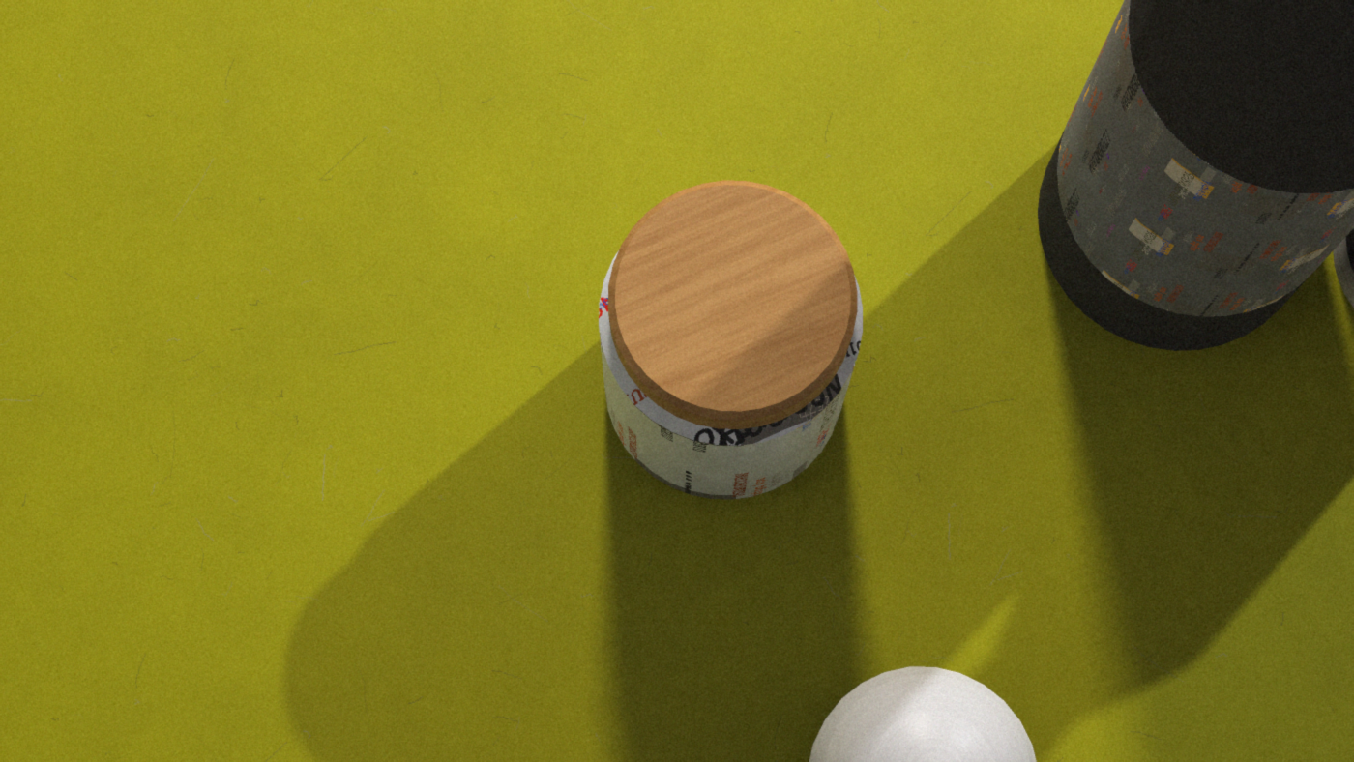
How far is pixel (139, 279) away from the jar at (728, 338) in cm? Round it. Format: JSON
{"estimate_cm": 22}
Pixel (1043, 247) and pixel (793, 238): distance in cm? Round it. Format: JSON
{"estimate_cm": 14}
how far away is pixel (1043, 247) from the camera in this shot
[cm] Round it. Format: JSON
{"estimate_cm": 77}
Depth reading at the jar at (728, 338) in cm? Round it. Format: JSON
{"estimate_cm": 66}
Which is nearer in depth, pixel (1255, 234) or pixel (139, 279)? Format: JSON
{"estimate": "pixel (1255, 234)"}
